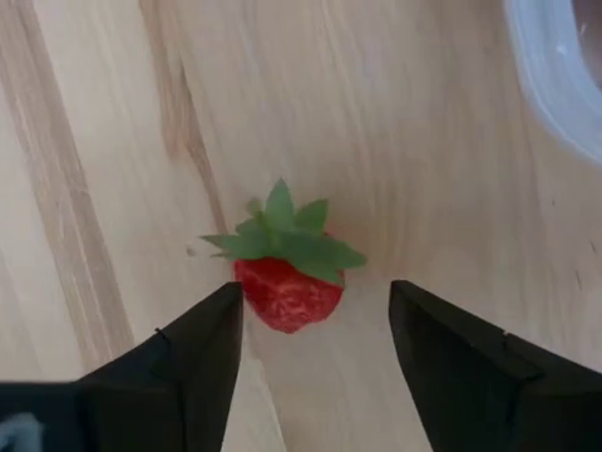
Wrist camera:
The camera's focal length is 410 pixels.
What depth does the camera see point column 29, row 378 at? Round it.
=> Approx. 6 inches.
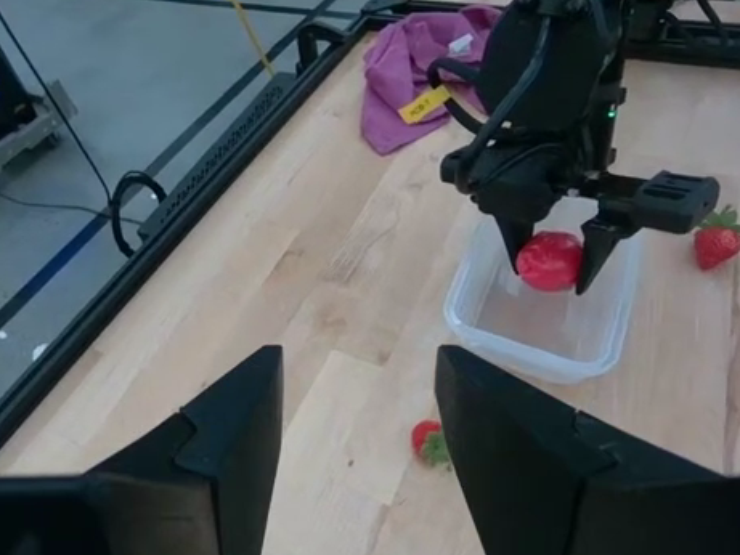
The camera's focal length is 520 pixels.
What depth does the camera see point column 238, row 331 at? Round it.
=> Approx. 18 inches.
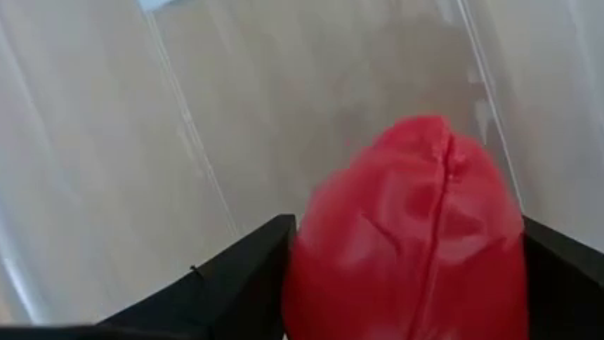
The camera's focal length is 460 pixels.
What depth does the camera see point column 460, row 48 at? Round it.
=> Approx. 4 inches.
